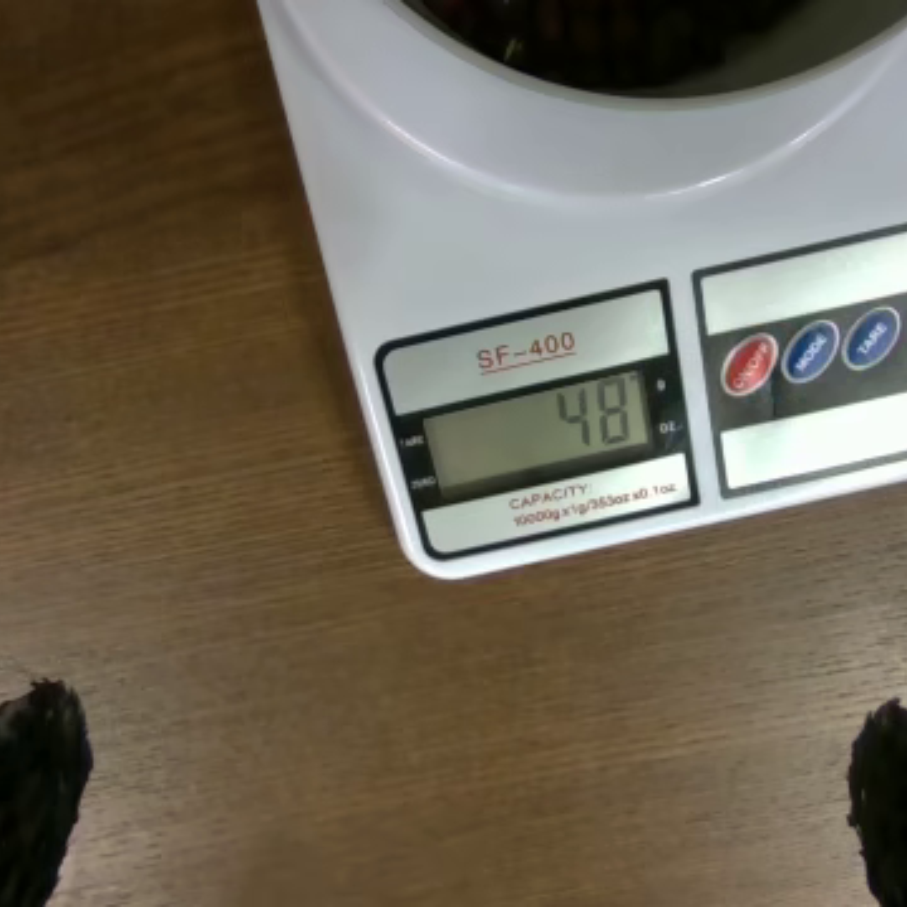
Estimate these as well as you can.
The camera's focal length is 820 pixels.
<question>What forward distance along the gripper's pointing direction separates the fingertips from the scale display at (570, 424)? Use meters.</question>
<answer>0.106</answer>
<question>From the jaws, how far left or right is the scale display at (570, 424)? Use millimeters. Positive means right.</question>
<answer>+20</answer>
